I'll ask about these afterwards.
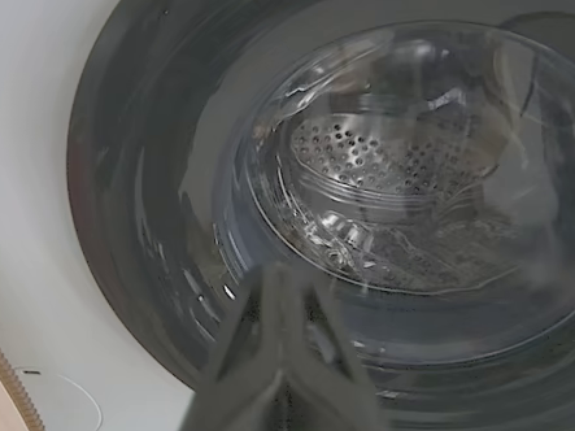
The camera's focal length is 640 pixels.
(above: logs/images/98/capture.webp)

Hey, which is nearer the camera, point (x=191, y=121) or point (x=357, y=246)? Point (x=191, y=121)
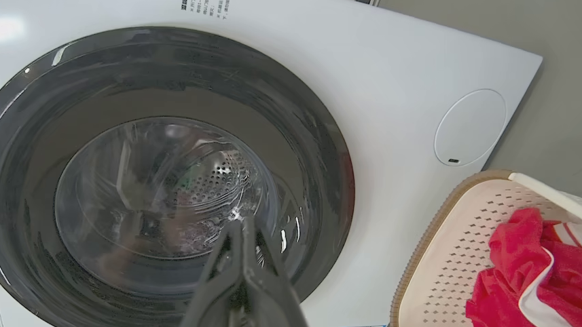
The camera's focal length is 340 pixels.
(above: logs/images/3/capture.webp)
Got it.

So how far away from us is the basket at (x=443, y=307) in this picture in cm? 54.0 cm
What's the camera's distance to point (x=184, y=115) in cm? 39.5 cm
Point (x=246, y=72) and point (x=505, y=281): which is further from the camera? Point (x=505, y=281)
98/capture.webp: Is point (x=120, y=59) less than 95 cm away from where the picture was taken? Yes
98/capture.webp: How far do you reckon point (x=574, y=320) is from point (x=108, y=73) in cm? 41.6 cm
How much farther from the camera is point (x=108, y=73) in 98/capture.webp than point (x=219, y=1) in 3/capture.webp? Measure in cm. 5.9 cm
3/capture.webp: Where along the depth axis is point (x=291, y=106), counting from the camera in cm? 41.6 cm
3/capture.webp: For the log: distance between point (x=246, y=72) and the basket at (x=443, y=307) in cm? 46.4 cm
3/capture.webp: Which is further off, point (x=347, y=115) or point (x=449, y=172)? Point (x=449, y=172)
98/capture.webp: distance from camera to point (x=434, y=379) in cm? 61.6 cm
